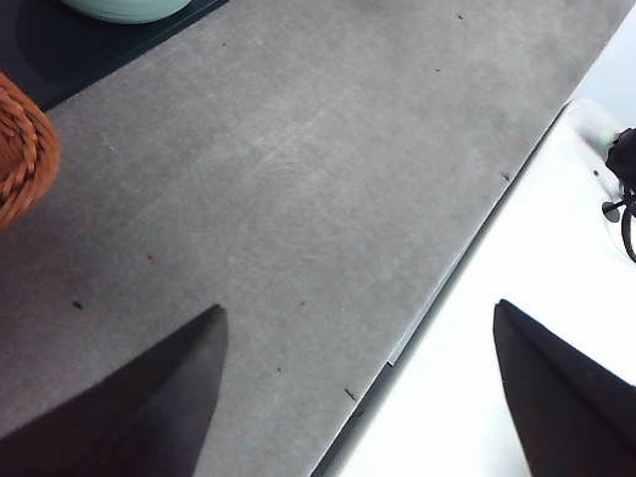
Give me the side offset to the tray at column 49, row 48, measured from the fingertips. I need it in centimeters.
Probably 19.0 cm to the left.
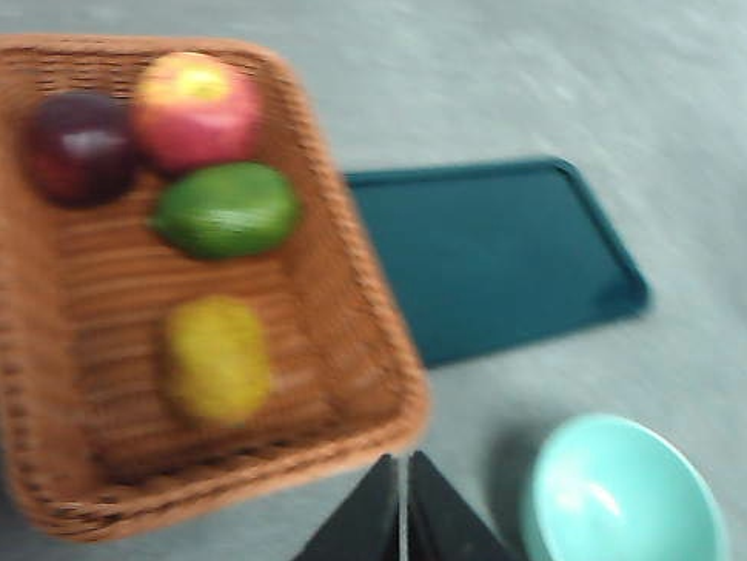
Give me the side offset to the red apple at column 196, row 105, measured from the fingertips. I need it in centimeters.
Probably 12.0 cm to the left.
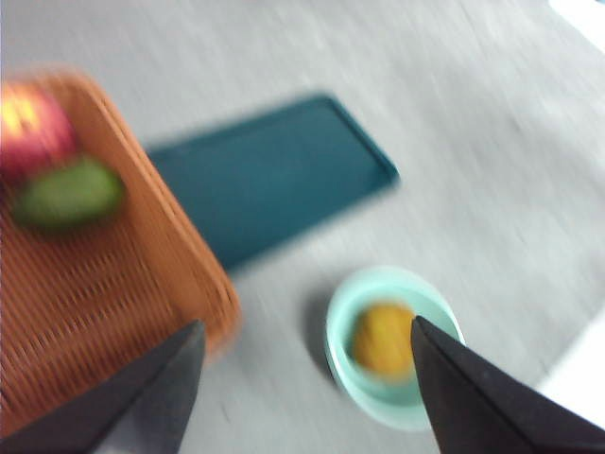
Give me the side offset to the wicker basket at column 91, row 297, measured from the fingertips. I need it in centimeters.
Probably 17.3 cm to the left.
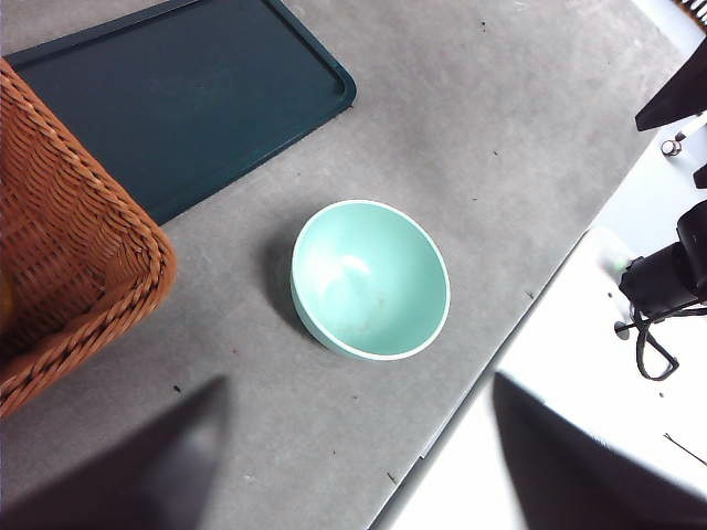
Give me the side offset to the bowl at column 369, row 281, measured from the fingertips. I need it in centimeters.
Probably 0.5 cm to the right.
